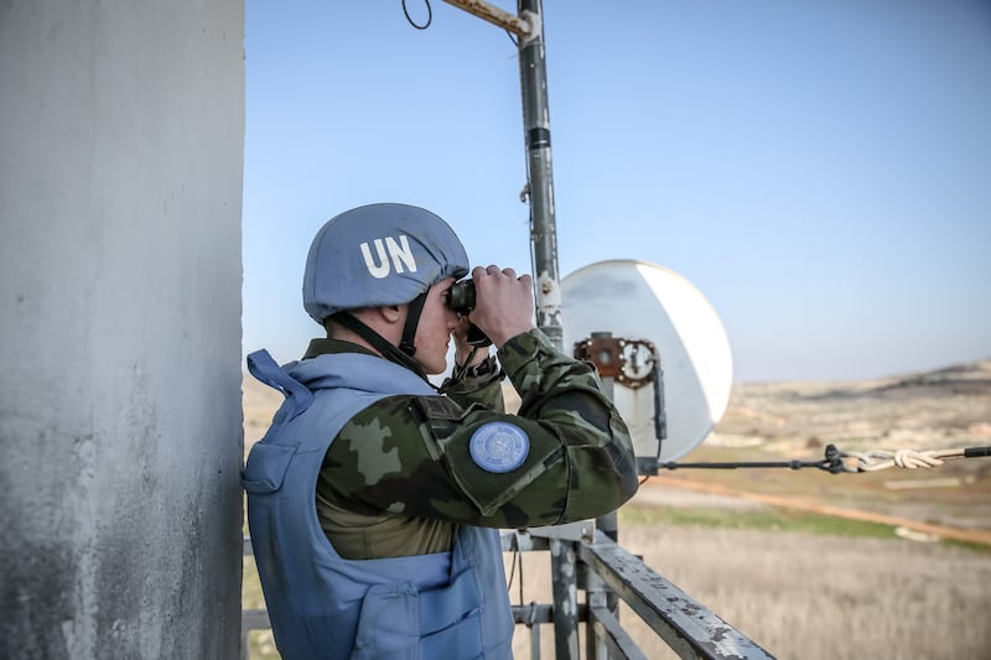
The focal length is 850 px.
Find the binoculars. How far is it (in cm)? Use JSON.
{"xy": [465, 307], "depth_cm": 143.4}
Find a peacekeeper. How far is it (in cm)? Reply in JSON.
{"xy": [418, 450], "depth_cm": 113.4}
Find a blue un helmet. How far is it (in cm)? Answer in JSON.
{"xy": [378, 259], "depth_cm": 135.7}
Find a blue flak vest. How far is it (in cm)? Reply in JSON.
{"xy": [338, 583], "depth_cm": 118.0}
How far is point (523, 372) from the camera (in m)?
1.321
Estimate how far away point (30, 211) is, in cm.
90.0
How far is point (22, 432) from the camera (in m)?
0.882
